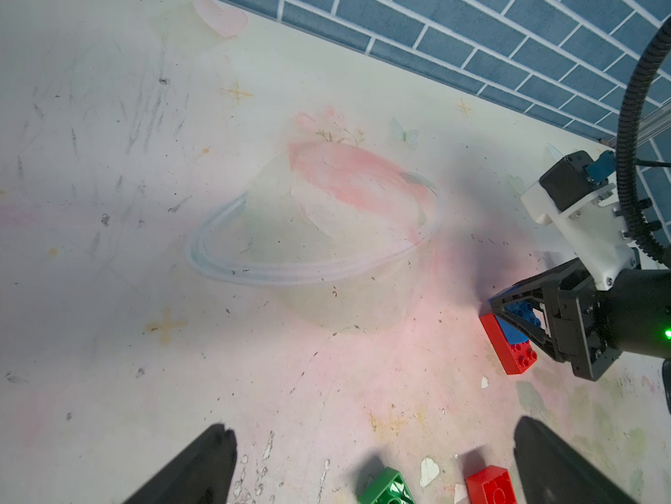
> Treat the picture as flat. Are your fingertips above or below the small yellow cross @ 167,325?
Below.
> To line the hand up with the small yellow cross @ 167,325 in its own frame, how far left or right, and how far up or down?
14.3 centimetres left, 4.4 centimetres down.
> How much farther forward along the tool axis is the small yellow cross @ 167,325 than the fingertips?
~10.1 centimetres.
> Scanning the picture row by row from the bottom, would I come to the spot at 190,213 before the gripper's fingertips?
No.
